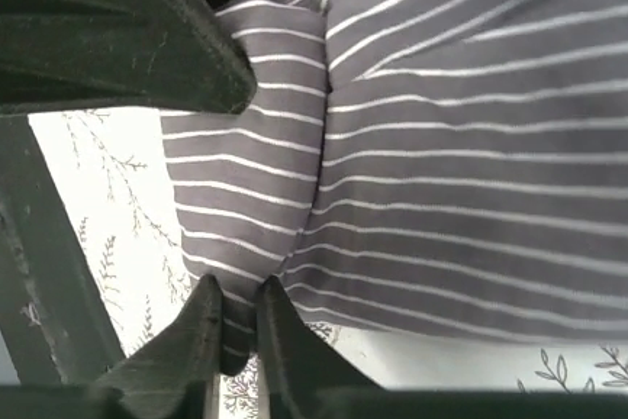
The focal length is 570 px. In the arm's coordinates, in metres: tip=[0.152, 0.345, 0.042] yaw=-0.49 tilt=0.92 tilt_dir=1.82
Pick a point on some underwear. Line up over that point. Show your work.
Underwear: at (479, 122)
Going straight down, the gripper lands at: (241, 288)
Offset right in the picture ~ 0.050 m
Offset up in the picture ~ 0.044 m
Picture right, in the arm's axes = (cos(yaw), sin(yaw)) = (cos(-0.49), sin(-0.49)) = (0.882, -0.471)
Picture up, in the arm's axes = (-sin(yaw), cos(yaw)) = (0.471, 0.882)
Move = offset right * picture right + offset up * picture up = 0.050 * (0.882, -0.471) + 0.044 * (0.471, 0.882) = (0.065, 0.015) m
New position = tip + move = (0.152, 0.345) + (0.065, 0.015) = (0.217, 0.360) m
Distance to move = sqrt(0.065**2 + 0.015**2) = 0.067 m
Lined up to begin with (within 0.02 m)? 0.067 >= 0.02, so no
